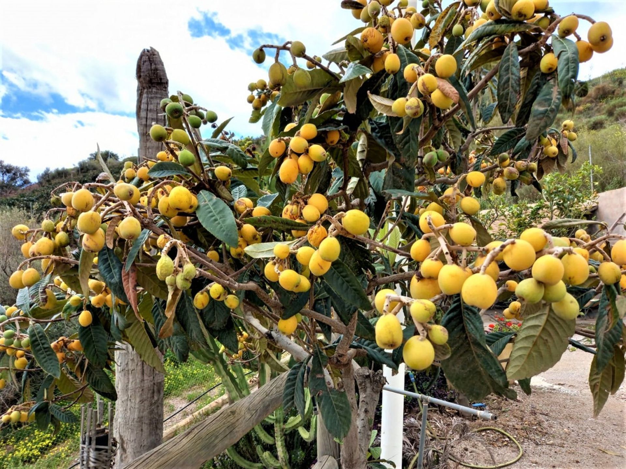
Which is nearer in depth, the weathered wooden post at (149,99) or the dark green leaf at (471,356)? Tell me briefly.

I'd say the dark green leaf.

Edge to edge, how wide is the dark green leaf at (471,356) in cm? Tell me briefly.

The dark green leaf at (471,356): about 8.0 cm.

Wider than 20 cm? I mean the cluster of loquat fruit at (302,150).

No.

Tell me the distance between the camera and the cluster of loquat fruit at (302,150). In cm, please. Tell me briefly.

Estimated at 79.5 cm.

